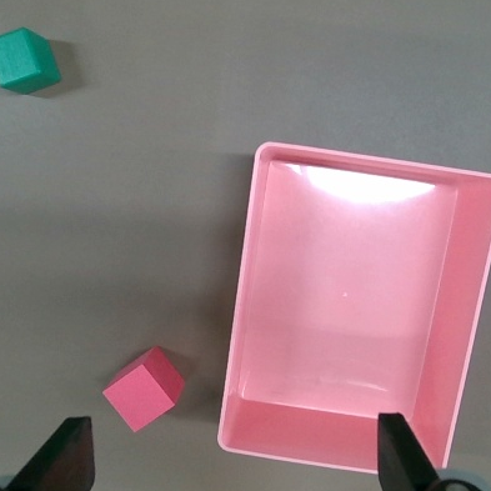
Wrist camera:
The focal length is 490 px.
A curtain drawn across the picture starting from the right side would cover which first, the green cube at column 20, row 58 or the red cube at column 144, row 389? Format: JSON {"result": "the red cube"}
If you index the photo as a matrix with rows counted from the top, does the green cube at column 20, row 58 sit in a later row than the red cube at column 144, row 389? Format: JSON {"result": "no"}
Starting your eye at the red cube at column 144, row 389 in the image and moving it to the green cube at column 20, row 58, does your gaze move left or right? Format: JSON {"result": "left"}
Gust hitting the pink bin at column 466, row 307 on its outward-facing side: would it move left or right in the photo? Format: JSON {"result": "left"}
